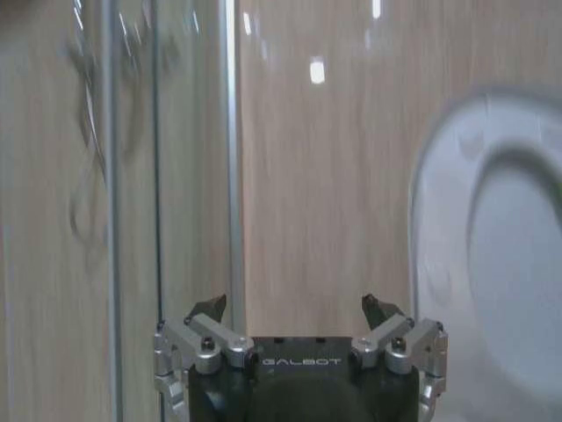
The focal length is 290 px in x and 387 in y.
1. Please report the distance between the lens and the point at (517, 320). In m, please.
It's about 0.492 m away.
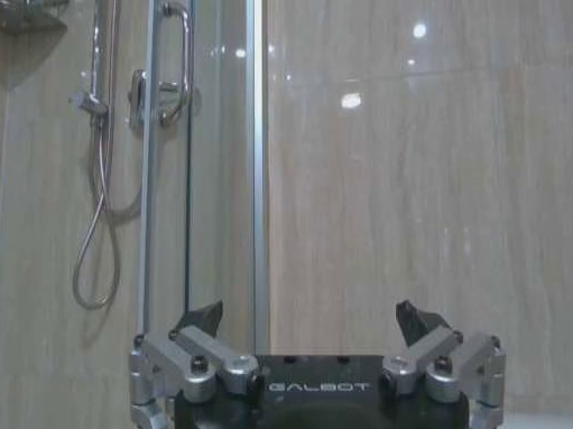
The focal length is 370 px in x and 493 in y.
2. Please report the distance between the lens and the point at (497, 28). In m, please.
It's about 0.899 m away.
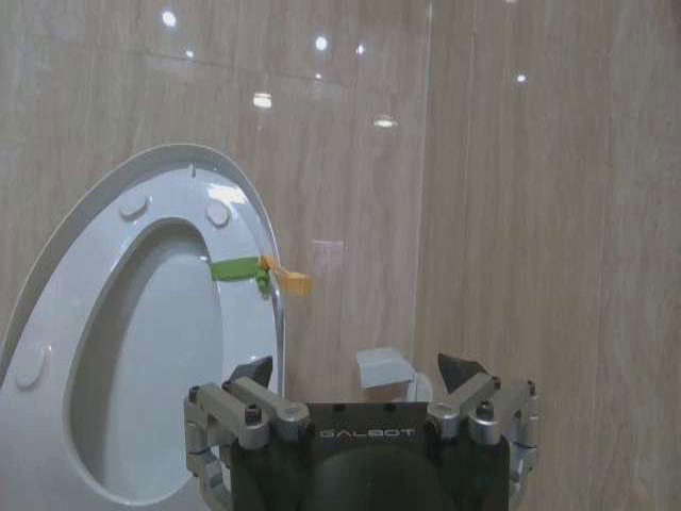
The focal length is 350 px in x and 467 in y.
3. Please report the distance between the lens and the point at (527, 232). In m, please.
It's about 0.448 m away.
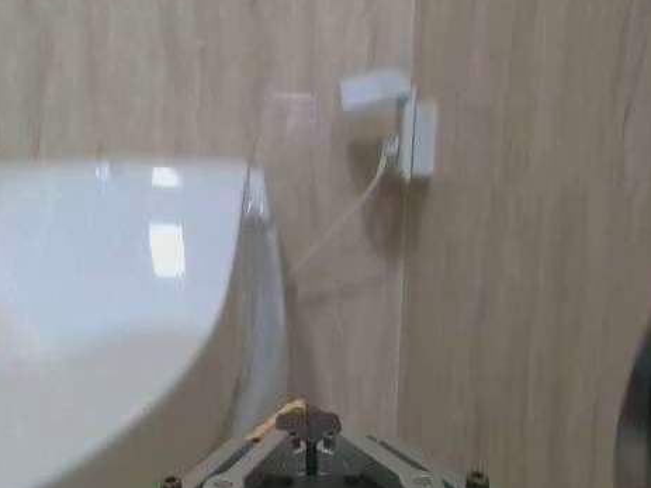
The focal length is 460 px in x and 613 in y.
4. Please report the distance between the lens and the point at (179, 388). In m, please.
It's about 0.308 m away.
